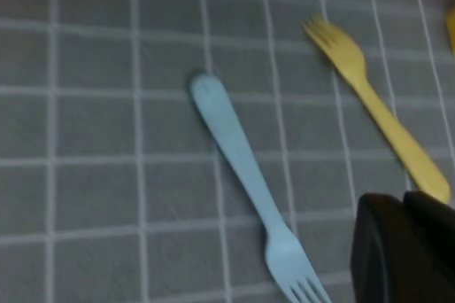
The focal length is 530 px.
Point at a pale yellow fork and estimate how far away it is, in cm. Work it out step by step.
Pixel: (338, 46)
Endpoints: (316, 17), (449, 200)
Size in pixels = sqrt((449 - 316)**2 + (200 - 17)**2) = 226 px
True size ~ 16.1 cm
Distance = focal length * true size / size in pixels = 530 * 16.1 / 226 = 37.8 cm
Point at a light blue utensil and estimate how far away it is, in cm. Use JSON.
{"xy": [289, 265], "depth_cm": 32.7}
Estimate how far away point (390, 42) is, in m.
0.424
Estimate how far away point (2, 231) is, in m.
0.269
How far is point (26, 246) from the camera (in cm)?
27.4
